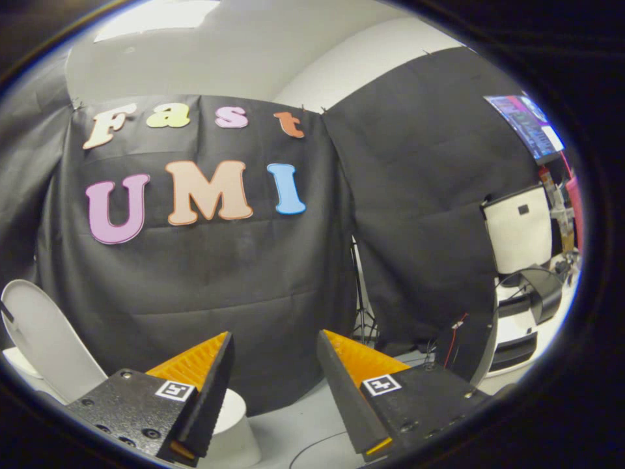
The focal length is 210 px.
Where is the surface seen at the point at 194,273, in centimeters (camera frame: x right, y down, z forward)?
(-41.2, 16.1, 64.4)

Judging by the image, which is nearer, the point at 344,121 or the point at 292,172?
the point at 292,172

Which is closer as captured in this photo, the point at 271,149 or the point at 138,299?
the point at 138,299

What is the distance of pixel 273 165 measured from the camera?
99.3 cm

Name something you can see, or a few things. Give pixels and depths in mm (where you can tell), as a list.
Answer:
- black cloth wall (194, 280): 636 mm
- thin cable (310, 445)
- white pedestal (233, 430)
- toilet lid (51, 339)
- tripod (363, 312): 1032 mm

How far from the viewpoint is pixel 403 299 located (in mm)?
913

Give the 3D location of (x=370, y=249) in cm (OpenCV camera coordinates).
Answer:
(29.9, 8.4, 105.1)

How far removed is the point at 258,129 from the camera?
3.431 feet

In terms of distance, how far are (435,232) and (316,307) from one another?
25.15 inches

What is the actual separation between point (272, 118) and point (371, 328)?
5.079 feet

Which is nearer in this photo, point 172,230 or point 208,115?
point 172,230

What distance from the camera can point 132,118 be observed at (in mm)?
657

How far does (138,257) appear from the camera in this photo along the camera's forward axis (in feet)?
1.800

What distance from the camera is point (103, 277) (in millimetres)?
443

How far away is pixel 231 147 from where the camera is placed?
90.9cm

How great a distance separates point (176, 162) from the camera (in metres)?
0.736

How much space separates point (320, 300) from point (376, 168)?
816mm

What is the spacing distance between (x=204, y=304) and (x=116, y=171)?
780 mm
